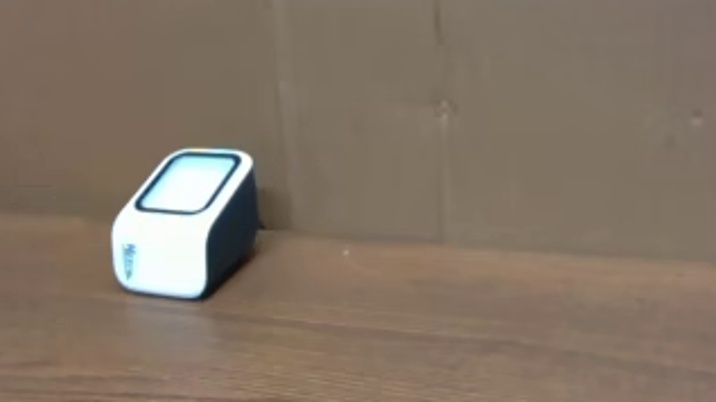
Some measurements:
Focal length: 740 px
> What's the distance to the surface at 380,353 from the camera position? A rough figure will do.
about 19 in
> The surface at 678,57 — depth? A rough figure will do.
about 22 in
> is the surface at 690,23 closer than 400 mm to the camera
no
